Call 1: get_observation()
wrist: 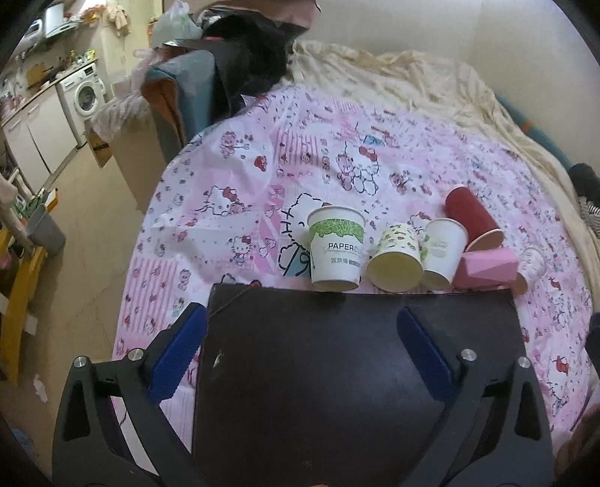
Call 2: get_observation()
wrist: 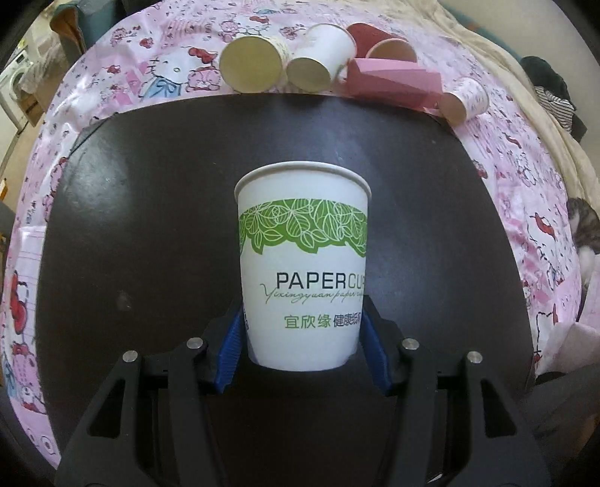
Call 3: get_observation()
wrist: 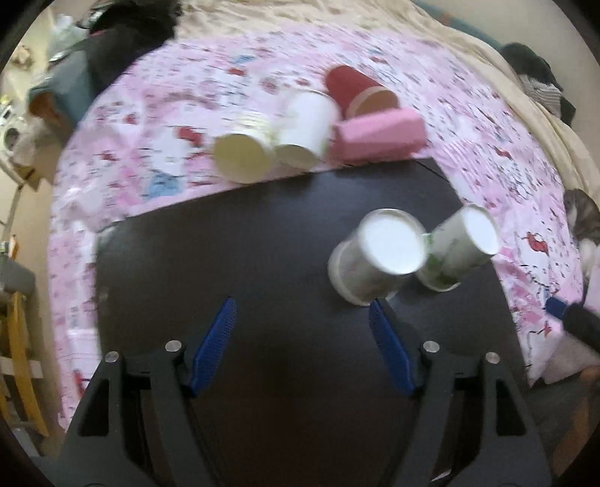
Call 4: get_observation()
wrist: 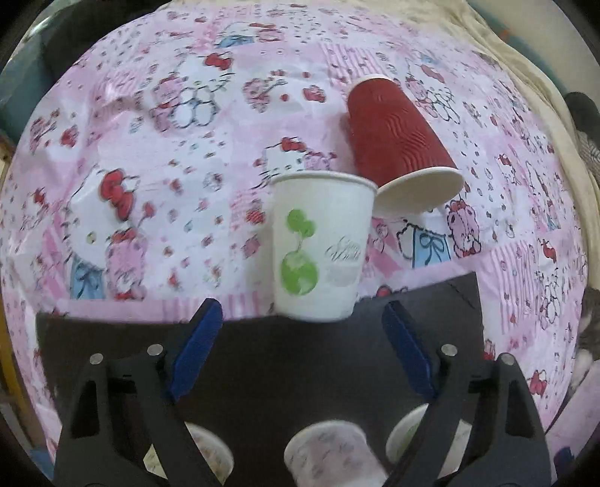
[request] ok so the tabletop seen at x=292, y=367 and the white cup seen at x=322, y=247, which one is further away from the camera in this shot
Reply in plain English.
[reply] Farther: the tabletop
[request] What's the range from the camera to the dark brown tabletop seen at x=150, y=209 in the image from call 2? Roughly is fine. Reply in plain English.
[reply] 142mm or so.
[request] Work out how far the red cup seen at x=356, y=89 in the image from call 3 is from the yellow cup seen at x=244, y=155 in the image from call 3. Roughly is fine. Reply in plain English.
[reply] 186mm or so.
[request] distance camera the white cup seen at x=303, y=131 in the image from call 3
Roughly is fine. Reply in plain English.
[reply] It's about 233mm away.
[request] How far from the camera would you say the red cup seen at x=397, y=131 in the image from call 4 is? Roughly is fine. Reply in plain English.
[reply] 152mm from the camera.
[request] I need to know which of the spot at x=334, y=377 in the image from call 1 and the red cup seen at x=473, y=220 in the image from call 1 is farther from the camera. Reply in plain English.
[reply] The farther one is the red cup seen at x=473, y=220 in the image from call 1.
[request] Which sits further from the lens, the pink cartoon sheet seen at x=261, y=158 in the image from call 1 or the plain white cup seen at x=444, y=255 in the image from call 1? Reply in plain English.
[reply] That's the pink cartoon sheet.
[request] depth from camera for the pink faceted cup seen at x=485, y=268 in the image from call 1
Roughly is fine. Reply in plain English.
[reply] About 260mm.
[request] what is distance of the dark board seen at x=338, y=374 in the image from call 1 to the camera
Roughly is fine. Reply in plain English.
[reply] Roughly 210mm from the viewpoint.
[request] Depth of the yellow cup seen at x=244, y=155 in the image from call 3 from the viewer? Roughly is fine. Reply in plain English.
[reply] Depth: 230mm.
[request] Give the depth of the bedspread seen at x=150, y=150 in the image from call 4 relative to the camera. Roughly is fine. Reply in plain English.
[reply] Approximately 184mm.
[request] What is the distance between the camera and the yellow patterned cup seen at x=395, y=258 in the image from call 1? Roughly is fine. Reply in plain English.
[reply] 247mm.
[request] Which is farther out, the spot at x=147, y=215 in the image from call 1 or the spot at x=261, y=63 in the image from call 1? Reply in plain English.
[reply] The spot at x=261, y=63 in the image from call 1 is farther.
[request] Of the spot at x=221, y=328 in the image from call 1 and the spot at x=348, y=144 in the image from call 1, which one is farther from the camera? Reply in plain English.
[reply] The more distant is the spot at x=348, y=144 in the image from call 1.
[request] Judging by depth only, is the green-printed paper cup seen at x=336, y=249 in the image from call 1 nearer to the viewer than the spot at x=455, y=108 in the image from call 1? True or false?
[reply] True.
